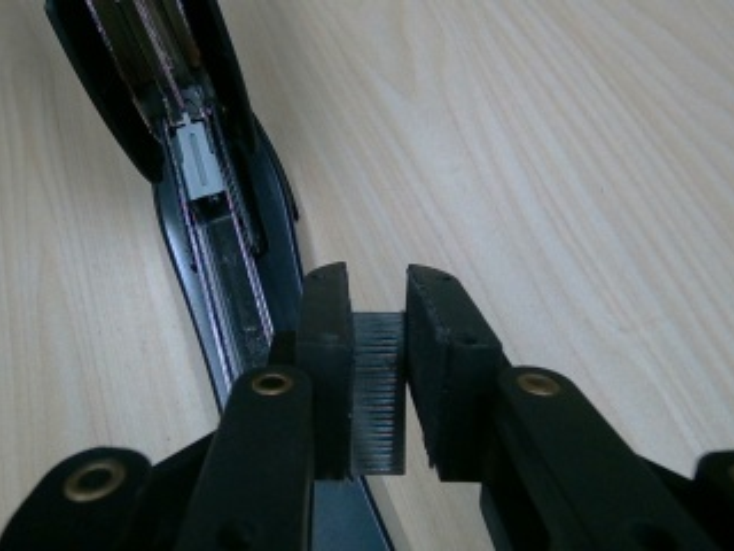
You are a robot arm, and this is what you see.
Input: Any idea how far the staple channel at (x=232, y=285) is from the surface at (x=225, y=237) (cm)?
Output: Approximately 1.7 cm.
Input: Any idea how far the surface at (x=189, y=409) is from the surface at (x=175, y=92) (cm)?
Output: Approximately 11.3 cm.
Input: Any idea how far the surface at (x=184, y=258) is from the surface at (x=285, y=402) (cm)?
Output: Approximately 12.8 cm.
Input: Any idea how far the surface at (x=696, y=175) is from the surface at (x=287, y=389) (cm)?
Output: Approximately 20.9 cm.
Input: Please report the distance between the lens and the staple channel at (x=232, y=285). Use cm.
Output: Close to 16.3 cm.
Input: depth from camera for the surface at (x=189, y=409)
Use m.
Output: It's about 0.179 m away.
